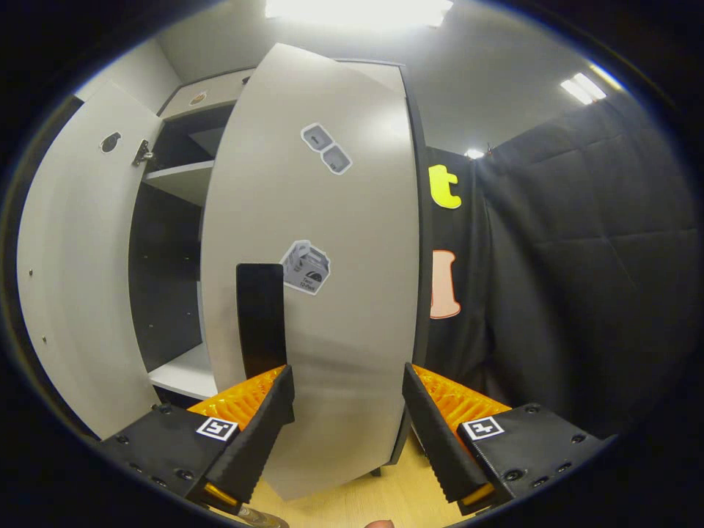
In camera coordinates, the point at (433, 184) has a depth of 96.8 cm.
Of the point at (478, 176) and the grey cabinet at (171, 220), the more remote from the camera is the point at (478, 176).
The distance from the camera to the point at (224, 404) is 8.3 cm.
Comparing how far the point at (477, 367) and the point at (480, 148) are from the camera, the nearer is the point at (477, 367).
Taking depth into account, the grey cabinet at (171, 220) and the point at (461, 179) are 121.8 cm apart.
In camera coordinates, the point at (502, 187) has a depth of 86.3 cm.
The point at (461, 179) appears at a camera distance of 102.9 cm.
